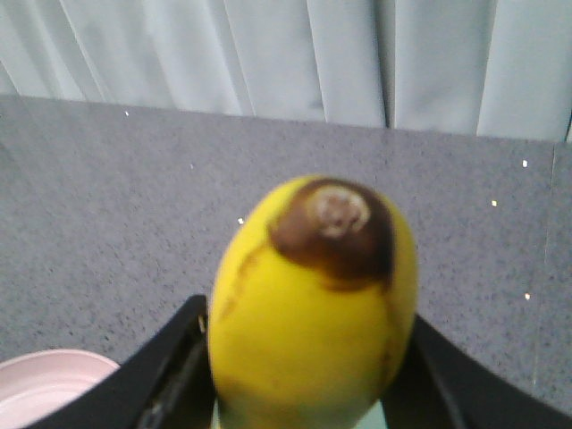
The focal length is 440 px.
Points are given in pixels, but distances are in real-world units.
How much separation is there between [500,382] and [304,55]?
1.732 feet

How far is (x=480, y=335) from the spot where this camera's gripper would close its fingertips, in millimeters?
254

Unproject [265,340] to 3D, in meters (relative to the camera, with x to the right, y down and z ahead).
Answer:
(-0.003, 0.021, 0.069)

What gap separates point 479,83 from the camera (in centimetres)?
49.6

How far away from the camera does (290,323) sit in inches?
2.65

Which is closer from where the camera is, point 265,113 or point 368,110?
point 368,110

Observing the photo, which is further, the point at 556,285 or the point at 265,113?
the point at 265,113

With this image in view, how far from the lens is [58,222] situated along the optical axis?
522 mm

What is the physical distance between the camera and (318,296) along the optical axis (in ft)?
0.218

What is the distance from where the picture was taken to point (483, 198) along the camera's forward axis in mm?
433

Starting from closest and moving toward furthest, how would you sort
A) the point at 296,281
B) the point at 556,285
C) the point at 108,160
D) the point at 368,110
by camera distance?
the point at 296,281, the point at 556,285, the point at 368,110, the point at 108,160

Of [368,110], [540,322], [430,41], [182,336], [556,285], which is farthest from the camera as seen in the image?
[368,110]

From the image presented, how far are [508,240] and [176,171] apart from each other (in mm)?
388

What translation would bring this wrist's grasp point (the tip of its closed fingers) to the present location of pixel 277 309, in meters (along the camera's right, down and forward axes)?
(-0.004, -0.016, -0.049)

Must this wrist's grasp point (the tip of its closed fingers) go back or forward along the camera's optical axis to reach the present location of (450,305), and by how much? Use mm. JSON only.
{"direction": "forward", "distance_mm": 227}

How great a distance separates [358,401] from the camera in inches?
3.09

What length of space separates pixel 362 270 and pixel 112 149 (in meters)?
0.643

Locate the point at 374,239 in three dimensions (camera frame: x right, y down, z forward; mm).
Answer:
(14, 6, 68)

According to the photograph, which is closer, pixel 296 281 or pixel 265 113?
pixel 296 281

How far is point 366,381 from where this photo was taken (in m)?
0.076

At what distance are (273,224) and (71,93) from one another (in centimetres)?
87.9

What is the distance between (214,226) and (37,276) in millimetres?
183

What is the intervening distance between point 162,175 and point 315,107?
8.79 inches

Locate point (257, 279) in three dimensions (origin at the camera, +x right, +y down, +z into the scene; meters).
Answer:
(-0.004, 0.012, 0.069)

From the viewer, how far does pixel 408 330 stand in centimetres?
8.3

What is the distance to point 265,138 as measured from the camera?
1.962 feet

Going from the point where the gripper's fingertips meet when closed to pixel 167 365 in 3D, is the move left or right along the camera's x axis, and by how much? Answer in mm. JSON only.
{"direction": "left", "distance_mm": 24}
